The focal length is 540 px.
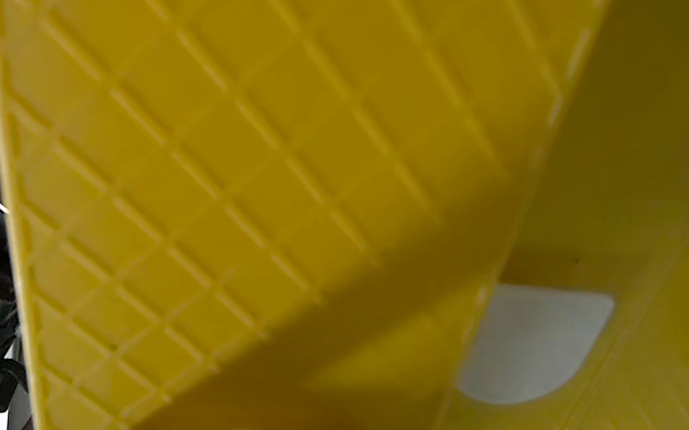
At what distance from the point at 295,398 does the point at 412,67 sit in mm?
55

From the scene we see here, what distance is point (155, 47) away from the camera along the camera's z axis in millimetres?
57

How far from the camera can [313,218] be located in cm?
7.5

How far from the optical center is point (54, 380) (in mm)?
80

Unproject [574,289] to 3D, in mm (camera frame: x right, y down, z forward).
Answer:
(53, 16, 145)

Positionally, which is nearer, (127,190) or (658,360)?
(127,190)

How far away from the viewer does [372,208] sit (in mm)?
76

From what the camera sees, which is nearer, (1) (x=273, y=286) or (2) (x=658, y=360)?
(1) (x=273, y=286)

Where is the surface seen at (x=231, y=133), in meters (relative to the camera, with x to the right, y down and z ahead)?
(-0.014, -0.009, 0.065)

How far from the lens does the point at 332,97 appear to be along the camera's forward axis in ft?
0.214

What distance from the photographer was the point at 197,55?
58 mm

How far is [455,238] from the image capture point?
0.083m

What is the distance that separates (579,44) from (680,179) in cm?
8.2

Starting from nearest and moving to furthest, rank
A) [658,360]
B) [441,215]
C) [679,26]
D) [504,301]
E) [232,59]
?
[232,59], [441,215], [679,26], [504,301], [658,360]

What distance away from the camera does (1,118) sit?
0.057m

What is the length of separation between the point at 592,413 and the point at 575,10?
144 mm

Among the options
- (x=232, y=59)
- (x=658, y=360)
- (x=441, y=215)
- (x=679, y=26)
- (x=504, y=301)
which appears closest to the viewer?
(x=232, y=59)

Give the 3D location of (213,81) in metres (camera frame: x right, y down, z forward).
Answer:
(-0.015, -0.015, 0.060)

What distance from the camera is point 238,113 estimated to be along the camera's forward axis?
0.208ft

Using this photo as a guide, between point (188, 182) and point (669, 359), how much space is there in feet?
0.510

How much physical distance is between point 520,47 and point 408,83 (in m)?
0.013

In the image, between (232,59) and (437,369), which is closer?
(232,59)
